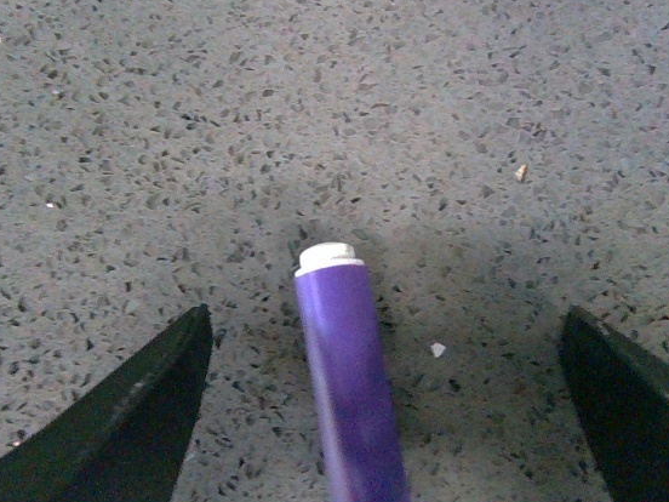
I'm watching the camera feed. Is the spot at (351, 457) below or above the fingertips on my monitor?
below
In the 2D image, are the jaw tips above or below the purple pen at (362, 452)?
above
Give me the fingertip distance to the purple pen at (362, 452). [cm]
2.4
